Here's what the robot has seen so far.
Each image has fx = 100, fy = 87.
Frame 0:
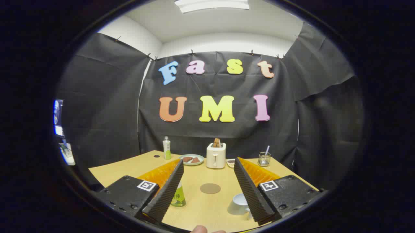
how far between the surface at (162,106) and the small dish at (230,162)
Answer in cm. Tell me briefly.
Just about 87.9 centimeters.
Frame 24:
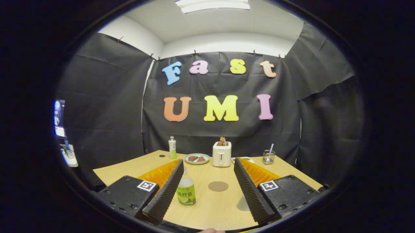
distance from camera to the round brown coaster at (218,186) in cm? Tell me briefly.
Somewhere near 36.6 centimeters.
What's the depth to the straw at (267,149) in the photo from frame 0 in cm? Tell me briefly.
It's about 64.5 centimeters away.
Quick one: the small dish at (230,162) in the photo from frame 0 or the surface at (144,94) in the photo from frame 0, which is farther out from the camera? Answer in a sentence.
That would be the surface at (144,94) in the photo from frame 0.
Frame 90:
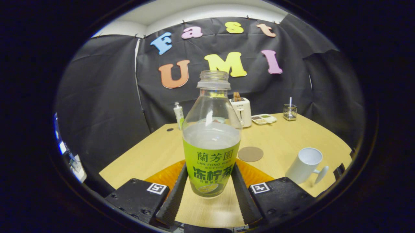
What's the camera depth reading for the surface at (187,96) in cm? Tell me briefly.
The camera is 83.9 centimeters from the surface at (187,96).
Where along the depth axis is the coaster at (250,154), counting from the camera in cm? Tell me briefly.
Roughly 31.8 centimeters.
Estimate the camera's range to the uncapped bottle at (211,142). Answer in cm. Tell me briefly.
The depth is 8.0 centimeters.
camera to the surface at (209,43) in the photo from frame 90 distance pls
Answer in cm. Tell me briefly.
It's 71.0 centimeters away.
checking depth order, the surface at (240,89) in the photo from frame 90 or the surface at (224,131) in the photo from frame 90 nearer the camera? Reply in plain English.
Should be the surface at (224,131) in the photo from frame 90.
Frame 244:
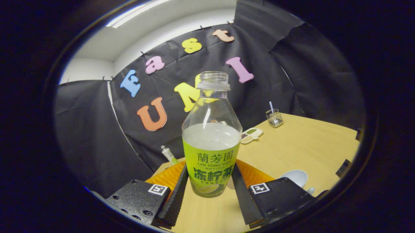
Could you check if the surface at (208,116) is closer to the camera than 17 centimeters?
Yep.
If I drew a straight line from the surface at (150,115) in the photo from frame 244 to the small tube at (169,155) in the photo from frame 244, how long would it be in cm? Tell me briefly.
About 48.0 centimeters.
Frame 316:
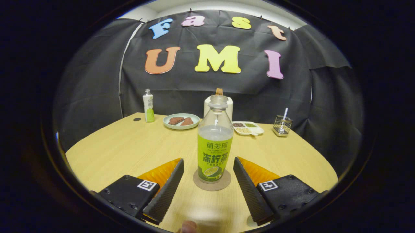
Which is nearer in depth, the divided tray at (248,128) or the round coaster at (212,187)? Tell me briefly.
It looks like the round coaster is nearer.
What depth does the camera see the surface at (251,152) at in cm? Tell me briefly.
About 31.3 centimeters from the camera.
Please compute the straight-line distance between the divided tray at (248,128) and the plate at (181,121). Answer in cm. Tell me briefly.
I get 34.8 centimeters.
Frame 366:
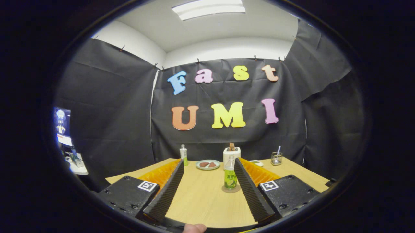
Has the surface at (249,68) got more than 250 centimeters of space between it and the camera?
Nope.
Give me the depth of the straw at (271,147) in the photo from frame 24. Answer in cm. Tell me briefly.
Close to 65.1 centimeters.
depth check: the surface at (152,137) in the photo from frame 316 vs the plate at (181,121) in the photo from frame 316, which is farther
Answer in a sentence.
The plate at (181,121) in the photo from frame 316 is more distant.
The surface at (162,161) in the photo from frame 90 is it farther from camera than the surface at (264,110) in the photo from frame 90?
Nope.
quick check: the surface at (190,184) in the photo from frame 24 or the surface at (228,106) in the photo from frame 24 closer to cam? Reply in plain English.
The surface at (190,184) in the photo from frame 24, by the look of it.
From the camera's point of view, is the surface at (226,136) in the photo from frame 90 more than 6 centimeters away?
Yep.
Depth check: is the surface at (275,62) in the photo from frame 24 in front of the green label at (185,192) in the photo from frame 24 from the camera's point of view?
Nope.
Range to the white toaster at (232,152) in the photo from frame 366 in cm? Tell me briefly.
Maybe 64.3 centimeters.
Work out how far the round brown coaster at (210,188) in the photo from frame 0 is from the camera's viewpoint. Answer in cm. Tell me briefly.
I'd say 35.4 centimeters.
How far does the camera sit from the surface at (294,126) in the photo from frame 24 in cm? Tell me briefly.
Around 83.6 centimeters.
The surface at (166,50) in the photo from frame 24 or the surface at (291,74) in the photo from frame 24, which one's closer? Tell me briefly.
That's the surface at (291,74) in the photo from frame 24.
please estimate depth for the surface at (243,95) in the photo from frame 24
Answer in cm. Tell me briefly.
It's roughly 98.2 centimeters from the lens.
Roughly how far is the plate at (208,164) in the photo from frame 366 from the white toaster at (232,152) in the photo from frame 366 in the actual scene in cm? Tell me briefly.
24.6 centimeters
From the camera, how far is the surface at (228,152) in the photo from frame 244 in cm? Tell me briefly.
8.5 centimeters, roughly.
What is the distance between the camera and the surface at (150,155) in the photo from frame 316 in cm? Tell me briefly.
That's 25.4 centimeters.
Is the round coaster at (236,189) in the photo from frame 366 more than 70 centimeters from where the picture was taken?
Nope.
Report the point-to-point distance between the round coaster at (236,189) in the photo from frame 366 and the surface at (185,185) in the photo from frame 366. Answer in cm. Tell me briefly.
25.2 centimeters or so.
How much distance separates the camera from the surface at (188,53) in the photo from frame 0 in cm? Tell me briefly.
Its depth is about 109.2 centimeters.
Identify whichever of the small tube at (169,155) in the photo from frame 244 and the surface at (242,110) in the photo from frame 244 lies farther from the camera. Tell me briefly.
Probably the surface at (242,110) in the photo from frame 244.
